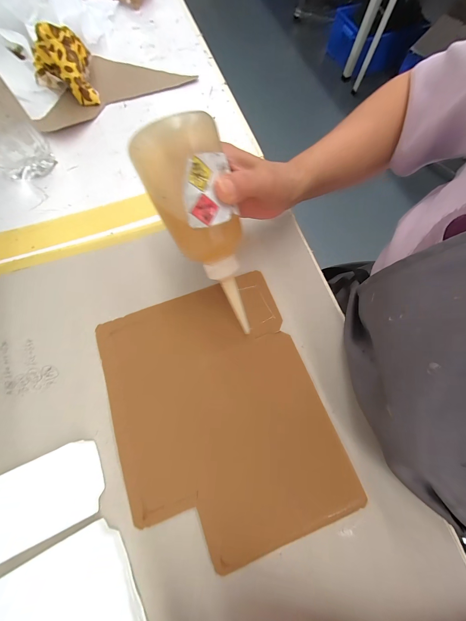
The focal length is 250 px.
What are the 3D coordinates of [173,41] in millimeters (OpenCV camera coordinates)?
(-105, -471, 433)

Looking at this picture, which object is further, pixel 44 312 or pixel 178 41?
pixel 178 41

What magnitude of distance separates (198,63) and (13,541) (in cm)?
64.0

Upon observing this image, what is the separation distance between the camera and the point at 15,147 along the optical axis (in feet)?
0.936

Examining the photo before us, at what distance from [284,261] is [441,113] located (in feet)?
0.585

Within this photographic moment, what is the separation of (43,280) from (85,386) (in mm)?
134

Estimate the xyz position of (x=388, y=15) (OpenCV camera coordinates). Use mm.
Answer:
(874, -1655, 1386)

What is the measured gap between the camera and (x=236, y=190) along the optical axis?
17.8 cm

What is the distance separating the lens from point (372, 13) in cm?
139.6

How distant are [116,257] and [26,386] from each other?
158 mm

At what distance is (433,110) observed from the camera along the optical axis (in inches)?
8.49

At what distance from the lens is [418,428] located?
0.164 m

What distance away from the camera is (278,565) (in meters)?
0.202

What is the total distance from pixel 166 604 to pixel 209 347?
0.675 ft

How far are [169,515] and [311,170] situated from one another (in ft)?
1.130

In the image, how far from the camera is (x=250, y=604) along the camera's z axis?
19.4 cm

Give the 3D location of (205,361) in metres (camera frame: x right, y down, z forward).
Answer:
(-0.029, 0.053, 0.258)

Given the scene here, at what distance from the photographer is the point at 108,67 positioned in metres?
0.418

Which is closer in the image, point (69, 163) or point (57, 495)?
point (57, 495)

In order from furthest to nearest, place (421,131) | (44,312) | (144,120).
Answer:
(144,120)
(44,312)
(421,131)

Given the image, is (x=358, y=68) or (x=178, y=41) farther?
(x=358, y=68)

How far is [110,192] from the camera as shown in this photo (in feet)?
1.073

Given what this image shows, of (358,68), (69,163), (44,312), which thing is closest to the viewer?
(44,312)
